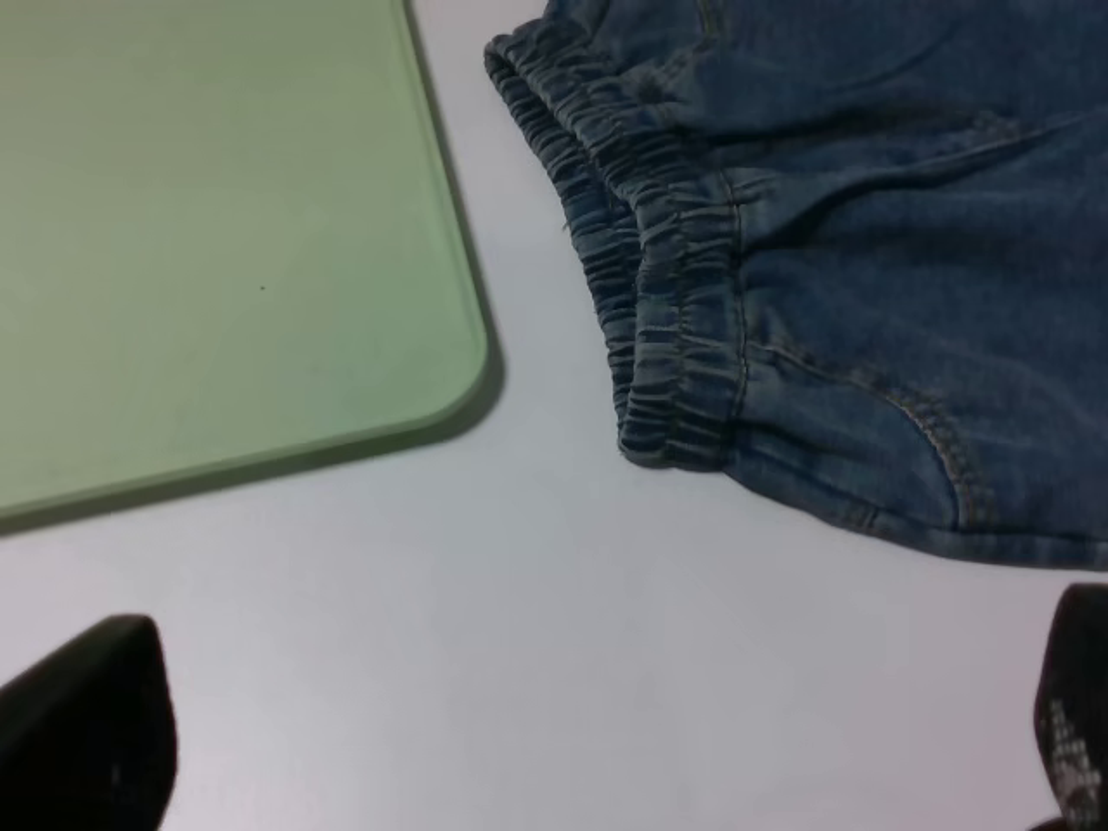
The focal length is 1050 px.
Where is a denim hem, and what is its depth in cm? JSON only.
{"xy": [651, 217], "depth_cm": 42.1}
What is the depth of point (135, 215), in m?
0.456
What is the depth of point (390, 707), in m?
0.353
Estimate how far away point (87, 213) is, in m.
0.456
